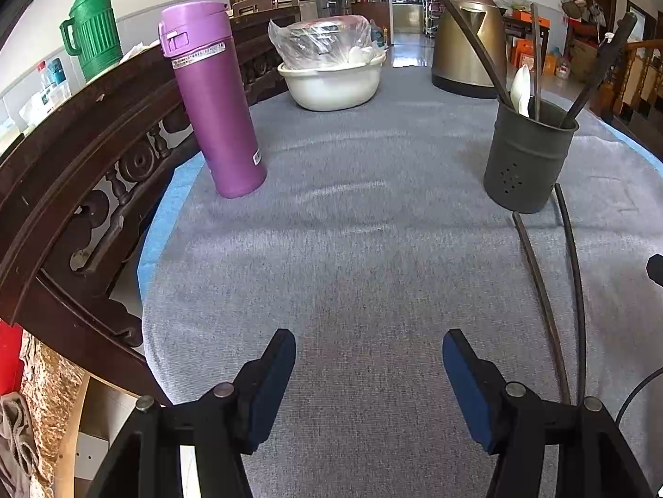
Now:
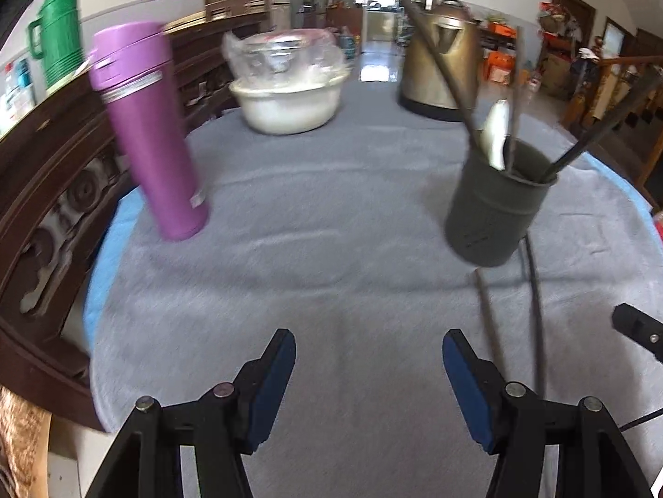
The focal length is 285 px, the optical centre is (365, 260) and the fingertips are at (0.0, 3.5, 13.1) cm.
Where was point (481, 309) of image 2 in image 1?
[521, 246]
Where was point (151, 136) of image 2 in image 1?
[217, 101]
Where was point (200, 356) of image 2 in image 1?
[258, 291]
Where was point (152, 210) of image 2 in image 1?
[212, 171]
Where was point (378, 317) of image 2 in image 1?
[428, 249]
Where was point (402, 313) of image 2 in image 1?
[450, 246]
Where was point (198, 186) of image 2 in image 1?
[257, 148]
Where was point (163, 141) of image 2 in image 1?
[228, 107]
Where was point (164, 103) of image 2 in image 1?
[229, 71]
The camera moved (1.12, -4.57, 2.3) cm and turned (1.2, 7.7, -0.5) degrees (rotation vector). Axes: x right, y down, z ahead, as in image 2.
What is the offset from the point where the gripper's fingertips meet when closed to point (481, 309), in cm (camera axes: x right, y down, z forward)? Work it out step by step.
In image 1: (521, 246)
Lens distortion: too large to triangulate
Depth by eye ≈ 21.6 cm
Right of the camera ≈ 9.4 cm
Down from the camera ≈ 4.0 cm
From the fingertips = (right, down, depth) − fingertips = (9.4, 4.0, 21.6) − (0.0, 3.5, 13.1) = (9.4, 0.5, 8.5) cm
Would closing now pinch that exact spot? no
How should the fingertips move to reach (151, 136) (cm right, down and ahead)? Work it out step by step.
In image 1: (217, 101)
Lens distortion: too large to triangulate
Depth by eye ≈ 16.4 cm
Right of the camera ≈ -17.3 cm
Down from the camera ≈ -10.0 cm
From the fingertips = (right, down, depth) − fingertips = (-17.3, -10.0, 16.4) − (0.0, 3.5, 13.1) = (-17.3, -13.5, 3.3) cm
Would closing now pinch that exact spot? no
